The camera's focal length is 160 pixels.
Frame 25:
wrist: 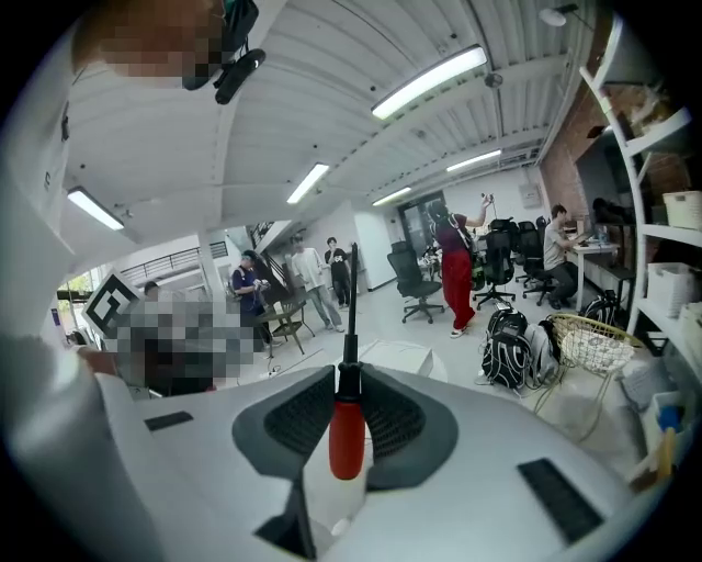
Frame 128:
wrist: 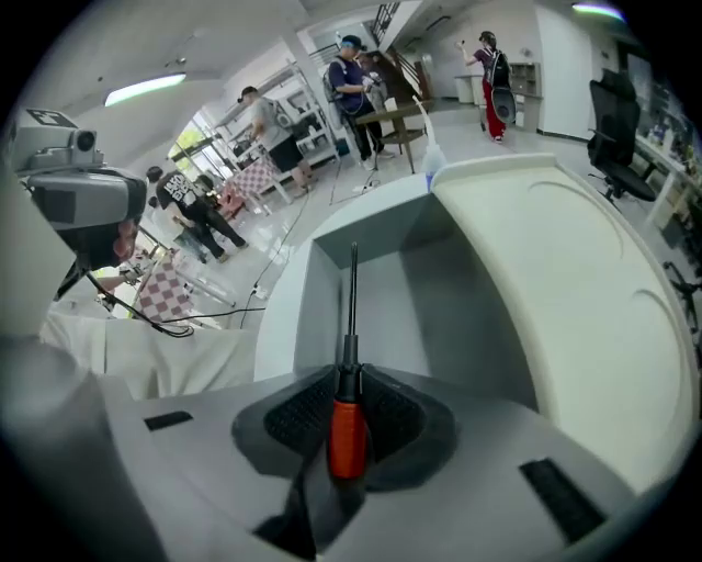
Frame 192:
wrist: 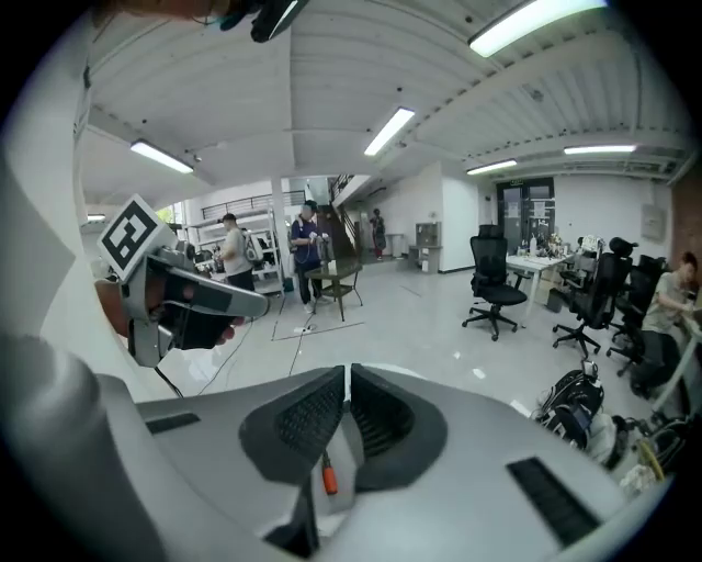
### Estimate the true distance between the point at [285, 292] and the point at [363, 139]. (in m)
~3.15 metres

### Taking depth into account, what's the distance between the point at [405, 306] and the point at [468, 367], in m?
~1.25 metres

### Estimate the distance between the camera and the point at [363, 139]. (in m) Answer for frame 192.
~2.20 metres

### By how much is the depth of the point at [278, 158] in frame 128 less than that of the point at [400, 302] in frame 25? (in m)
1.48 metres

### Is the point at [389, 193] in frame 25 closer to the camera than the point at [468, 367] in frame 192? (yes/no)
no

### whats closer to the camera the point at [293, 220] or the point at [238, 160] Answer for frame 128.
the point at [293, 220]

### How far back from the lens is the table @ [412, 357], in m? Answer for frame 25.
~0.51 metres

